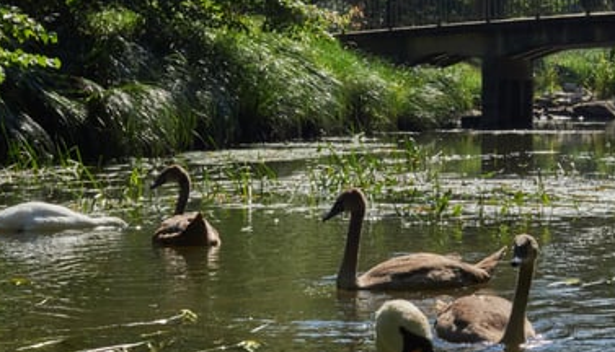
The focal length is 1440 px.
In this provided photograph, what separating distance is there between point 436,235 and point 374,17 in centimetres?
2531

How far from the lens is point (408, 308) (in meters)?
5.22

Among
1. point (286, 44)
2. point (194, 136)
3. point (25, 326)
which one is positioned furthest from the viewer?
point (286, 44)

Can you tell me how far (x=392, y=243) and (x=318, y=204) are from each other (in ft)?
8.83

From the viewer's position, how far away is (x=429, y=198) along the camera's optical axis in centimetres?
1536

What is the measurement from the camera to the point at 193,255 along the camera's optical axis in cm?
1163

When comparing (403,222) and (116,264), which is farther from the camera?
(403,222)

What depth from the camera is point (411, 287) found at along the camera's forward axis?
998cm

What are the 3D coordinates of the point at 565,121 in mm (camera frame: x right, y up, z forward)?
(6897, 1462, 38442)

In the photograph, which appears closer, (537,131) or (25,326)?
(25,326)

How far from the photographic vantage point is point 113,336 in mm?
8386

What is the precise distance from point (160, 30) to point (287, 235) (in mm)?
11896

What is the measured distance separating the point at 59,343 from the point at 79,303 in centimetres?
131

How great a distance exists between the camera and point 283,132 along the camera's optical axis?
25659 millimetres

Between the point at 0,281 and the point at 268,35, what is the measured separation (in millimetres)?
18558

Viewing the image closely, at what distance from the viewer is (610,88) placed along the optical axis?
42.3 m

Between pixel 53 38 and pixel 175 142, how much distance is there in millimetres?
6801

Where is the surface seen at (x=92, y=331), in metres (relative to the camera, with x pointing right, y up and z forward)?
(-1.28, -0.92, 8.53)

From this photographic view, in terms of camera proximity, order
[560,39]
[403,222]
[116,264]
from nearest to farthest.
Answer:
[116,264]
[403,222]
[560,39]

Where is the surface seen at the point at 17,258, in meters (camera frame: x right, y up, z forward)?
(-2.32, -0.66, 11.54)

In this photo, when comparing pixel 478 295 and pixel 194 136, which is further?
pixel 194 136

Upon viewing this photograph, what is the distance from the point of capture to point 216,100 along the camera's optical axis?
76.6ft

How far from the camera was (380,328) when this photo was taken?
17.1ft
